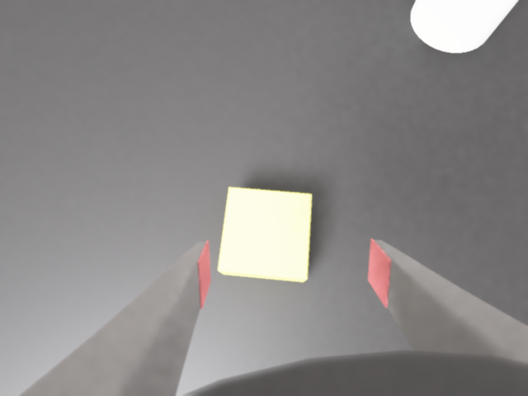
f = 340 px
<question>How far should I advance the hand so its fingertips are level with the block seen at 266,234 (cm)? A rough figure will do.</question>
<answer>Approximately 9cm.</answer>
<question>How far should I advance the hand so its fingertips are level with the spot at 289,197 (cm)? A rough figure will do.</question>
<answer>Approximately 10cm.</answer>
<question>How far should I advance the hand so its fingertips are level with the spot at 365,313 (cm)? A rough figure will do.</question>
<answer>Approximately 9cm.</answer>
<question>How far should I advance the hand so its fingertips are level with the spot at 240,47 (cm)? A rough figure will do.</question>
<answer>Approximately 21cm.</answer>
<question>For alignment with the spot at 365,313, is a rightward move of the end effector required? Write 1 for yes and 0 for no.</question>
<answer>1</answer>
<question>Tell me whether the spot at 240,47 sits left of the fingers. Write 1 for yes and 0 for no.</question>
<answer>1</answer>
